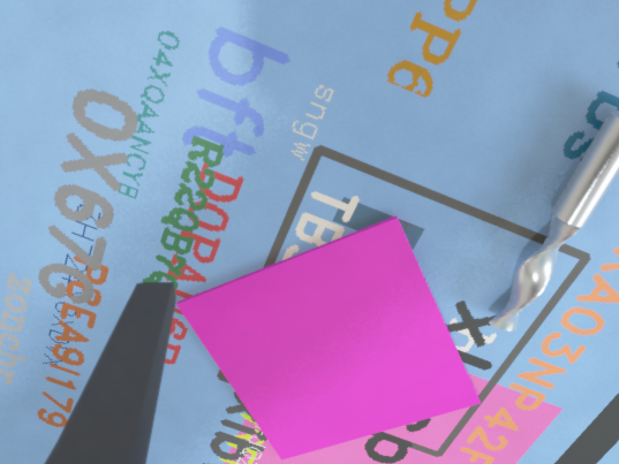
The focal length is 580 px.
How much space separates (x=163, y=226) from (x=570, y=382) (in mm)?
168

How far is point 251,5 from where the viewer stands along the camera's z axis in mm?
175

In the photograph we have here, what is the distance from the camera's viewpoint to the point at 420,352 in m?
0.225

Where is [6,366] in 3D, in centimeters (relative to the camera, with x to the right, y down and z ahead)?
(-13.1, 5.8, 24.5)

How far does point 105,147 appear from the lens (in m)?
0.197

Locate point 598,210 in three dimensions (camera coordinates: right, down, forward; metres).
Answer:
(0.096, -0.007, 0.197)

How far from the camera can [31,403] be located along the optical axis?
0.833 ft

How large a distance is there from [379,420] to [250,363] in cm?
6.0

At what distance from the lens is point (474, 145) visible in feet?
0.623

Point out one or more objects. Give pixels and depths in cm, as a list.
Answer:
- tile [334, 342]: 22.6 cm

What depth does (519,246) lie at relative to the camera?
205 millimetres

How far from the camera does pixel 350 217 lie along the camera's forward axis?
0.668 ft

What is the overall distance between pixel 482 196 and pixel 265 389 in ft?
0.381

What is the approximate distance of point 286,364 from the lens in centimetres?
23.2

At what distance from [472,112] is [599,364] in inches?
4.50
